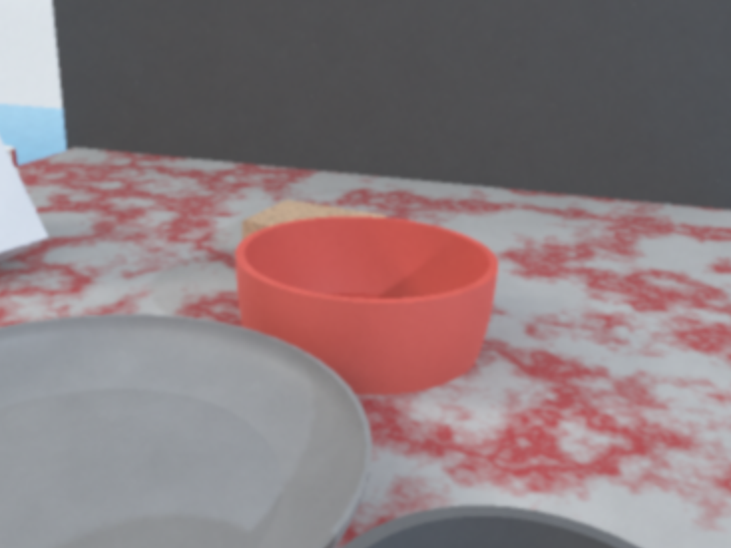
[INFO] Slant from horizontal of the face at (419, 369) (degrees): 81°
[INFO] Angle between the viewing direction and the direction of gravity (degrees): 70°
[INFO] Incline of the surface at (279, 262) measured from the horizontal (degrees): 86°
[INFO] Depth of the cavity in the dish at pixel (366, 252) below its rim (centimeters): 4.9 centimeters
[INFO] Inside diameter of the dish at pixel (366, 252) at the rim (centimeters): 13.3 centimeters
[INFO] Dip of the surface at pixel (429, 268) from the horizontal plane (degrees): 85°
